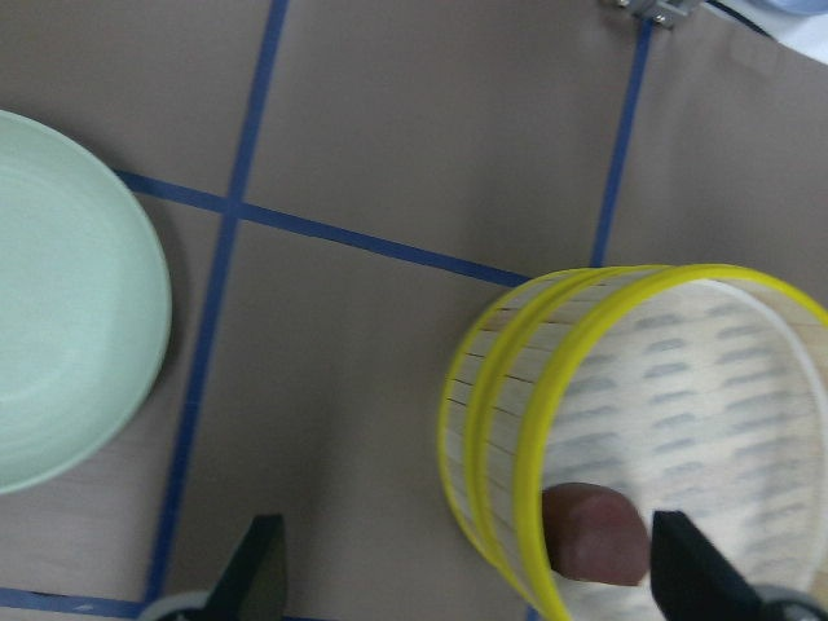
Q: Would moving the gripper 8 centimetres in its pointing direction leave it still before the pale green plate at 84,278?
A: yes
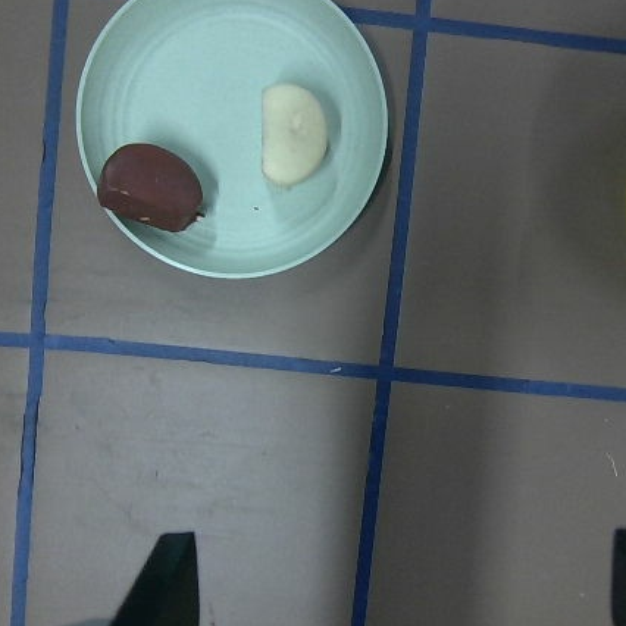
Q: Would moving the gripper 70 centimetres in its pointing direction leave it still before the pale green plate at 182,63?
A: no
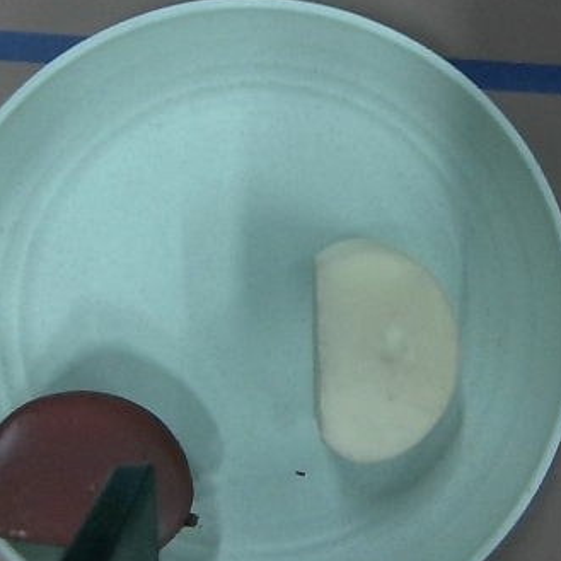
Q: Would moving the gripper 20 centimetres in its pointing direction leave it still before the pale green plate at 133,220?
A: no
